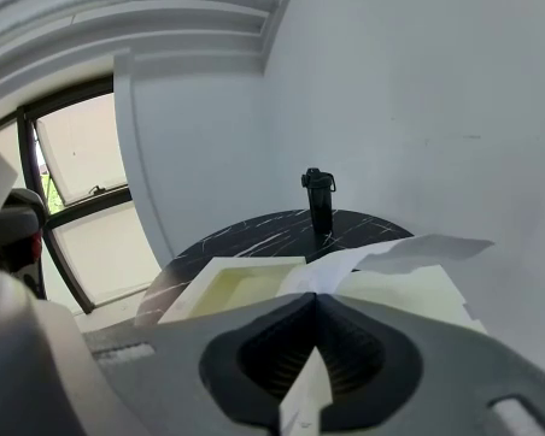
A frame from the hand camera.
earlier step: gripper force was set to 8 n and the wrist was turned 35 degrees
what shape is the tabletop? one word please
round

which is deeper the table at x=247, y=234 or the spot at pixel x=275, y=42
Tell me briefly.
Farther: the spot at pixel x=275, y=42

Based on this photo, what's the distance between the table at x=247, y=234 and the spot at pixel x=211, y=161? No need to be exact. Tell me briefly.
Roughly 83 cm in a straight line.

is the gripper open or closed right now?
it looks closed, with its fingertips together.

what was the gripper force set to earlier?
8 n

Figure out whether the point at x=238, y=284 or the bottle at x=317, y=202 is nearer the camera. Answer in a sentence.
That would be the point at x=238, y=284.

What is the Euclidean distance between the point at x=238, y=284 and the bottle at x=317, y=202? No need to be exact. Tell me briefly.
Somewhere around 34 cm.

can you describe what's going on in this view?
a gripper is in front of a dark marble-patterned table in a white-walled room. on the table there's a black bottle-like object and a pale open box, with a thin white sheet in front of them. a window with dark frames is on the left.

